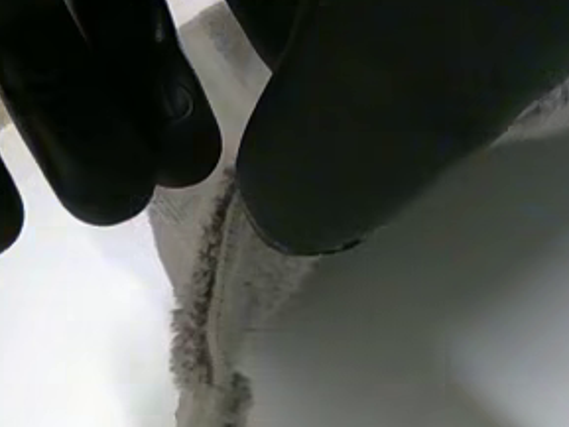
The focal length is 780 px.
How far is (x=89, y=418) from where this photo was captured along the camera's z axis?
0.329 meters

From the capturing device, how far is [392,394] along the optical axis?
25.4 centimetres

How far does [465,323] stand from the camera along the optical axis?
0.258 meters

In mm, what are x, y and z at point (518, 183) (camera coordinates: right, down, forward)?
(83, -10, 289)

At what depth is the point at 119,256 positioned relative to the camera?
16.21 inches

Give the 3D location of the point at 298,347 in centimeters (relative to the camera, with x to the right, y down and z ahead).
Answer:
(0.5, 5.0, 28.8)

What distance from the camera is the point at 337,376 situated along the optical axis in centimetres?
27.0

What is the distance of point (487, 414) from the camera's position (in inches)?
9.18

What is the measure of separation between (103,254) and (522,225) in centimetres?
23.5

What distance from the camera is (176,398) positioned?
1.011ft

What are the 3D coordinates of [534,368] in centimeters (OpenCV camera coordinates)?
(7.3, 4.6, 23.6)

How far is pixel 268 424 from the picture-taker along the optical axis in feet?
0.890

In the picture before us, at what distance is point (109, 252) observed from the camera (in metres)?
0.421
